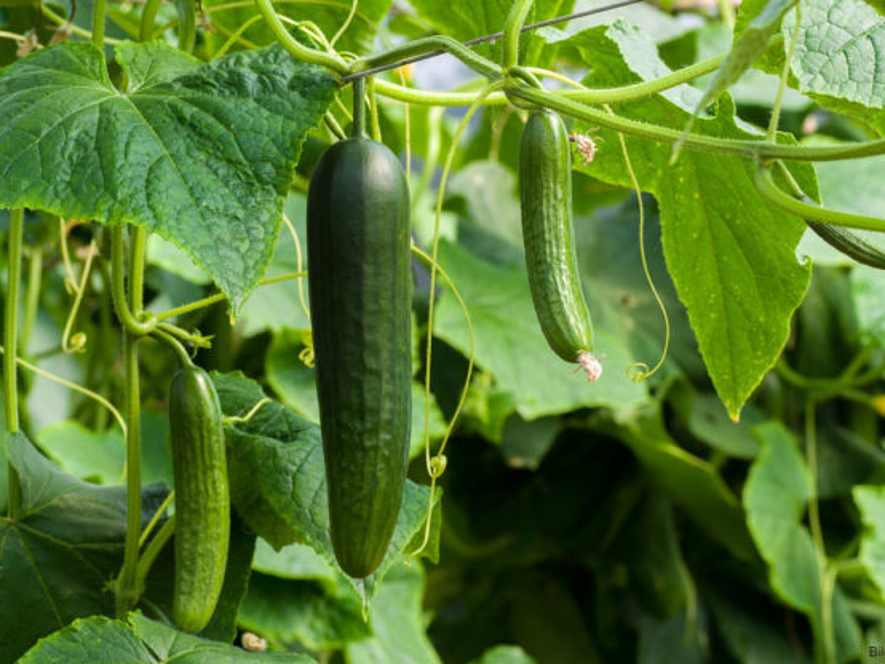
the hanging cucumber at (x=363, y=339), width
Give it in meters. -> 0.042m
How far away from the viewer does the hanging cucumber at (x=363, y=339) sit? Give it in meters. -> 0.732m
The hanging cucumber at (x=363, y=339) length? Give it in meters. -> 0.217m
